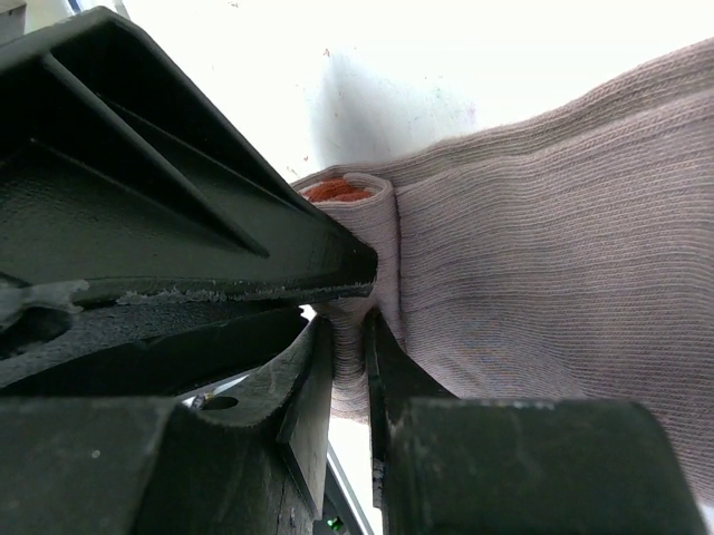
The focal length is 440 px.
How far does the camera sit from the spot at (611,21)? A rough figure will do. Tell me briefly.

From the viewpoint of this photo, the spot at (611,21) is 7 cm away.

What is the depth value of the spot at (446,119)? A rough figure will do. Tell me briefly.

The range from the camera to the spot at (446,119) is 10 cm.

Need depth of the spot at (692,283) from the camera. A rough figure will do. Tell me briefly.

The spot at (692,283) sits 7 cm from the camera.

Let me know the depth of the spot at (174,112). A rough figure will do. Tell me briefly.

Seen from the camera, the spot at (174,112) lies at a depth of 9 cm.

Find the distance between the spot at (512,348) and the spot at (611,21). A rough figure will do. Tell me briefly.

The spot at (611,21) lies at a distance from the spot at (512,348) of about 7 cm.

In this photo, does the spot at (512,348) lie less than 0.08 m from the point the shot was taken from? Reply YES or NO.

NO

